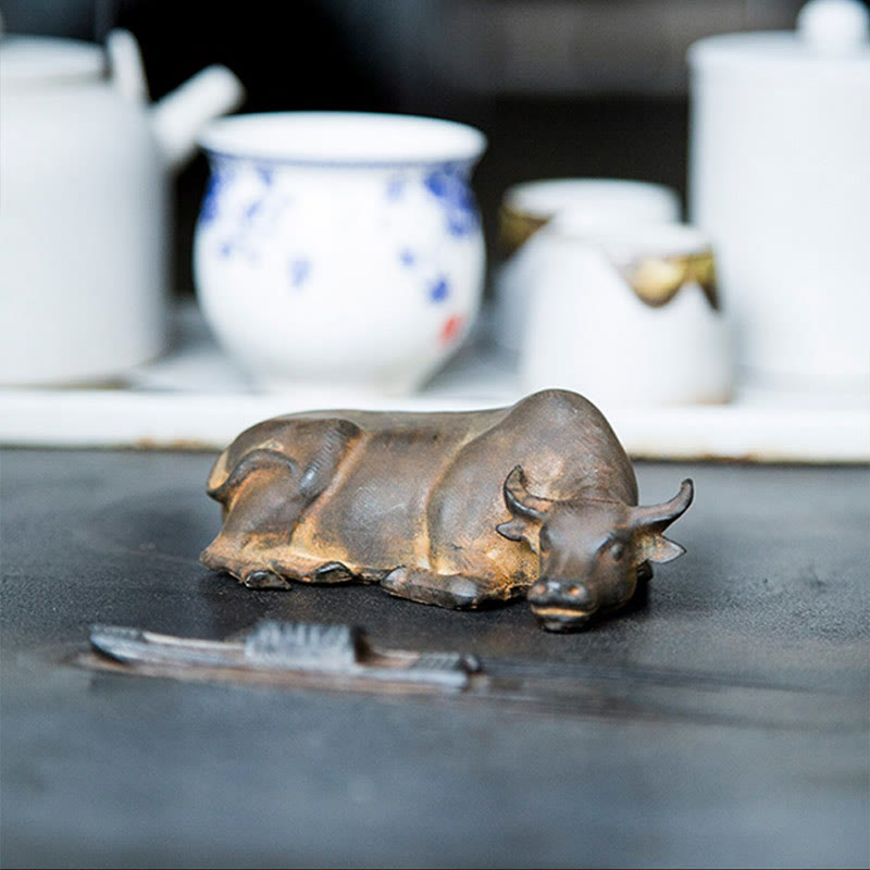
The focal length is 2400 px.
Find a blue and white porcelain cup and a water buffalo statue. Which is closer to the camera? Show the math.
Blue and white porcelain cup: at (339, 247), depth ≈ 60.2 cm
Water buffalo statue: at (446, 507), depth ≈ 49.5 cm
Depths: 49.5 < 60.2
Answer: water buffalo statue
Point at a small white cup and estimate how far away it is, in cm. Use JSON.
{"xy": [626, 315], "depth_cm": 60.2}
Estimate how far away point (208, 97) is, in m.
0.658
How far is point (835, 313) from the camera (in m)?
0.645
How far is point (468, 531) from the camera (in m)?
0.492
